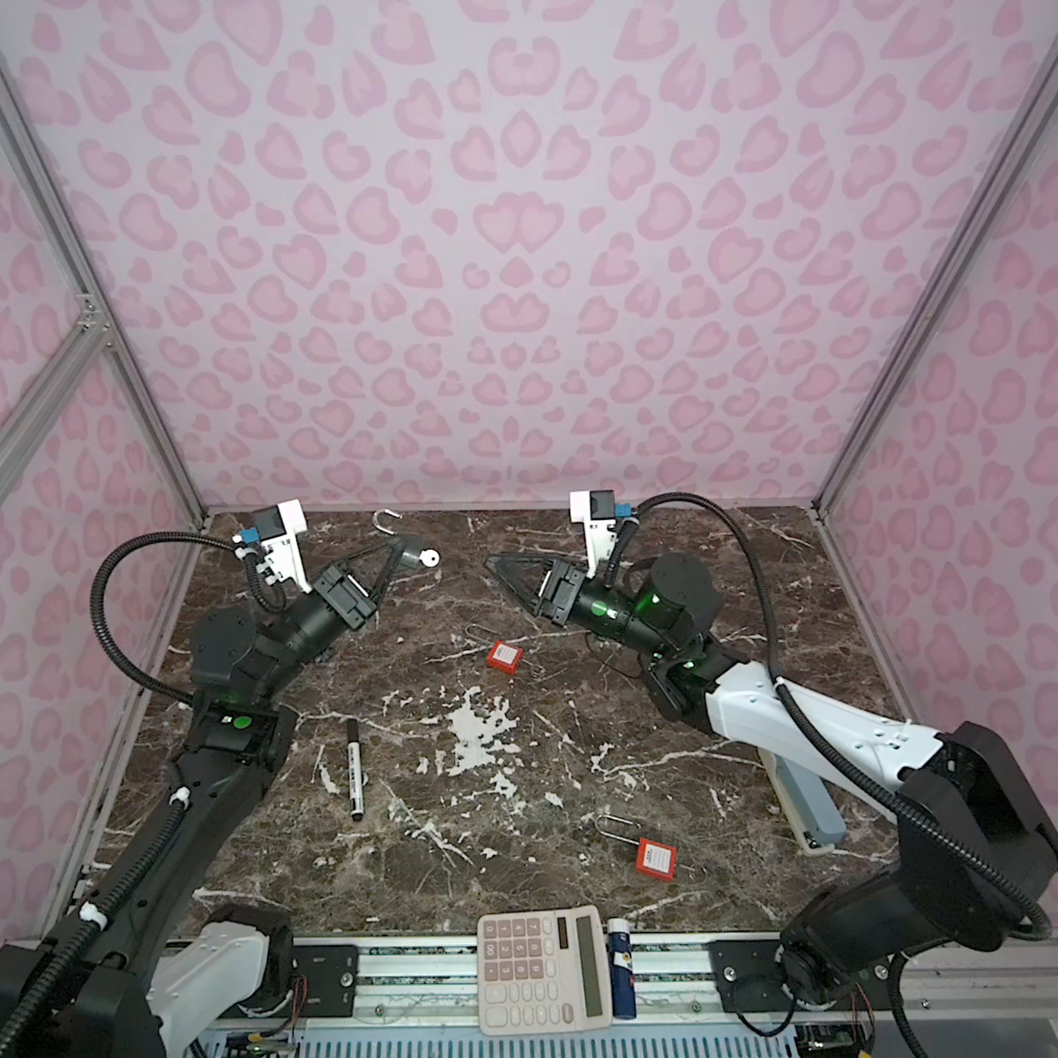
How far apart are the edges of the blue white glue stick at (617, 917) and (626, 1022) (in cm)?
10.0
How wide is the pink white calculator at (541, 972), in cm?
14.7
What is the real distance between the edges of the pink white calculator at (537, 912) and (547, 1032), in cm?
11.3
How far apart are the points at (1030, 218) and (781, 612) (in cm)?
60.1
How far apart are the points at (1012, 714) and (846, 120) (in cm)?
77.3
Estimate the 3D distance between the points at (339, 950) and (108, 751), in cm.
47.7
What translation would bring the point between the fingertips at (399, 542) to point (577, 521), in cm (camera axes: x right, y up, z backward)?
18.3, 2.2, -0.5
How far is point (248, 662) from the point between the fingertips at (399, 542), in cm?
20.2
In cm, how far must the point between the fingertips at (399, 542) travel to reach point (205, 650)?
21.9
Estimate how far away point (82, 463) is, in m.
0.945
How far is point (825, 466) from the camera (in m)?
1.204
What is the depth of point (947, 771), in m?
0.482
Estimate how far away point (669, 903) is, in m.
0.803
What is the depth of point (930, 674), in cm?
100.6
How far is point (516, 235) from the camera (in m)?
0.903
